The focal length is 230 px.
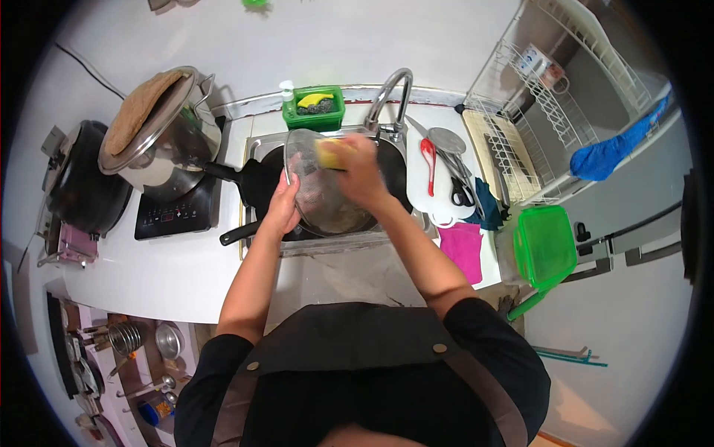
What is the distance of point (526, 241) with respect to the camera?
1.245 ft

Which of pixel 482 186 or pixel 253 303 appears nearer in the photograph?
pixel 253 303

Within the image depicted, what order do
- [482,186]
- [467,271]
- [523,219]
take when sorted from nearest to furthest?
[523,219], [467,271], [482,186]

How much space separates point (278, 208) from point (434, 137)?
0.441 meters

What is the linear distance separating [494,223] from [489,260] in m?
0.106

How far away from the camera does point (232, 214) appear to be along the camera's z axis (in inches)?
19.98

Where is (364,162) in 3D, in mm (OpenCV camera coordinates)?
(23, -104, 364)

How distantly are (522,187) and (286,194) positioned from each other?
2.061 ft

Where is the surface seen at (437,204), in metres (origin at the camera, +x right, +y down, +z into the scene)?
(0.216, -0.051, 0.534)

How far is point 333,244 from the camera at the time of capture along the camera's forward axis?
0.503 metres

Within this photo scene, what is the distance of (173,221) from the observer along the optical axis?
1.392ft

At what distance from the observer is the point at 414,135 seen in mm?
594

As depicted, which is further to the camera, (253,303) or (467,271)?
(467,271)

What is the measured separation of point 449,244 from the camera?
0.509 meters

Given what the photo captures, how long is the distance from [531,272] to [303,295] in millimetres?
494

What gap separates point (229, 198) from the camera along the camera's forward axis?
1.692ft

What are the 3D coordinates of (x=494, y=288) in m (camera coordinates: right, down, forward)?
(1.016, 0.443, 1.328)

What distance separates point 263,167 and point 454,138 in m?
0.538

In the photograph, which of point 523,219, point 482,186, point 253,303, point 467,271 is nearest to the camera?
point 253,303

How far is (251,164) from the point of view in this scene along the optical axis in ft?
1.720

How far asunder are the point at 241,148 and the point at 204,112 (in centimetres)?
18.5

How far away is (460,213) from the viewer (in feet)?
1.724
